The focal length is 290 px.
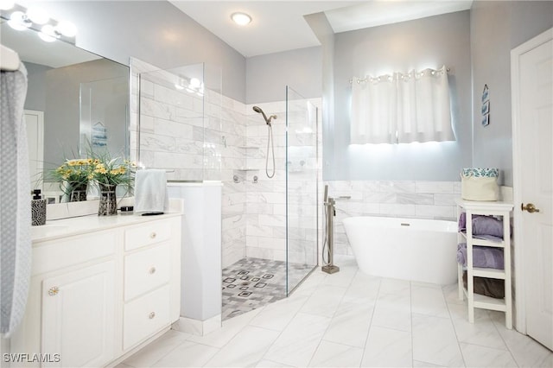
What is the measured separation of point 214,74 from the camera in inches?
95.9

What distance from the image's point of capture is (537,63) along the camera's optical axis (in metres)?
1.96

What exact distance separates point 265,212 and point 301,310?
1.69 m

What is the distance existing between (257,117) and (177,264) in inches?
97.0

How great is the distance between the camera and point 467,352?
73.0 inches

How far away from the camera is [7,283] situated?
1.13m

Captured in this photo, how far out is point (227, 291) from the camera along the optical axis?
2.87 m

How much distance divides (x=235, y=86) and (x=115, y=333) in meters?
3.10

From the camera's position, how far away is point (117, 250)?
1612mm

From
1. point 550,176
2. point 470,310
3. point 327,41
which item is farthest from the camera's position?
point 327,41

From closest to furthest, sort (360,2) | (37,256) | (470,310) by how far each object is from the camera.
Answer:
1. (37,256)
2. (470,310)
3. (360,2)

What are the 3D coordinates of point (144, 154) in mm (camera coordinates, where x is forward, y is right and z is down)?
(2373, -1081, -245)

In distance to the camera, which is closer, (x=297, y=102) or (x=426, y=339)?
(x=426, y=339)

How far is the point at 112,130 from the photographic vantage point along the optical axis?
2.17 metres

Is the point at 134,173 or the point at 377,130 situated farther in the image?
the point at 377,130

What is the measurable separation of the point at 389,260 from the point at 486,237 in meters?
1.08

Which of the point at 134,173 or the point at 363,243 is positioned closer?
the point at 134,173

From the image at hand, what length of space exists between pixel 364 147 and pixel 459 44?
1719mm

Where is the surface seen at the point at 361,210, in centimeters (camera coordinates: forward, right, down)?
(408, 120, 37)

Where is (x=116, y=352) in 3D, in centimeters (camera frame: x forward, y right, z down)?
(160, -89, 93)

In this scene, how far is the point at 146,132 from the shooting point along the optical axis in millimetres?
2393

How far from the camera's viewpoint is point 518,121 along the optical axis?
2127mm

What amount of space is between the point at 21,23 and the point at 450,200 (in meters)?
4.38
